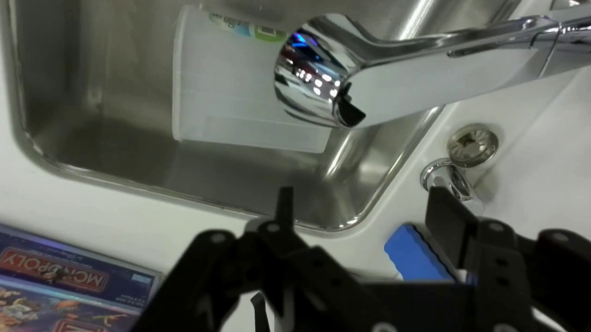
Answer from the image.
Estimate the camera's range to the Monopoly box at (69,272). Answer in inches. The Monopoly box at (69,272) sits about 17.3 inches away.
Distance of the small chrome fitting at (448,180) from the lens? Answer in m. Estimated at 0.403 meters.
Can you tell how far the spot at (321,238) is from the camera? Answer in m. About 0.508 meters.
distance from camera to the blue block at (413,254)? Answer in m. Maybe 0.460 meters.
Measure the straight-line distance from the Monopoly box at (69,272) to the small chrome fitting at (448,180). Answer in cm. It's about 49.3 centimeters.
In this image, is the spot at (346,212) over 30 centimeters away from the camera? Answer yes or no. Yes
